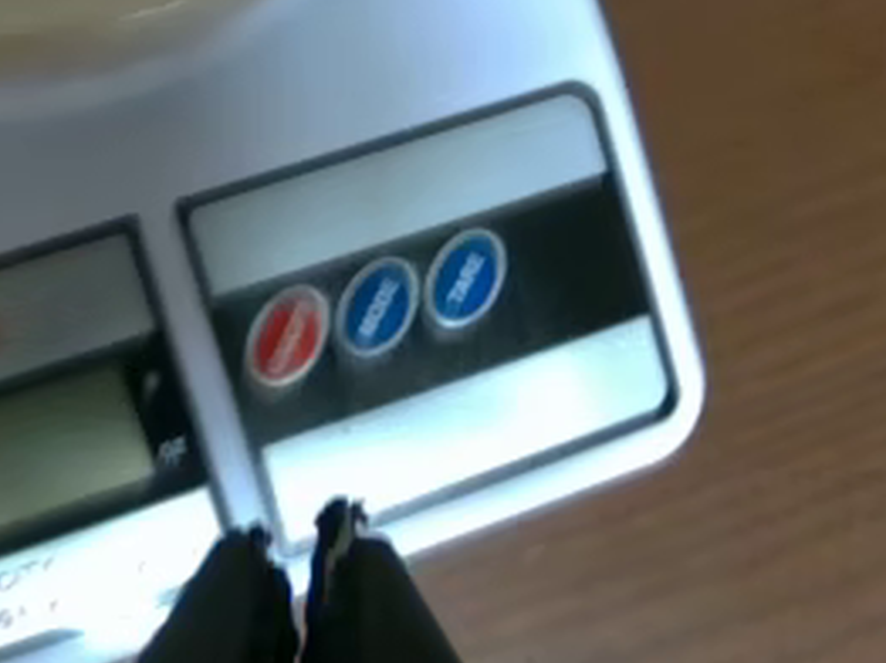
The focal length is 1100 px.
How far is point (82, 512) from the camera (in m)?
0.16
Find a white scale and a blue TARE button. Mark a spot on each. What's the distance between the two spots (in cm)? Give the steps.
White scale: at (25, 343), depth ≈ 15.6 cm
Blue TARE button: at (471, 265), depth ≈ 16.6 cm
Difference across the image ≈ 6.5 cm
Depth difference = 16.6 - 15.6 = 1.0 cm
Distance = sqrt(difference across the image^2 + depth difference^2) = sqrt(6.5^2 + 1.0^2) = 6.6 cm
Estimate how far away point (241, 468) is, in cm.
16.1
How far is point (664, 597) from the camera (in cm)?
18.3
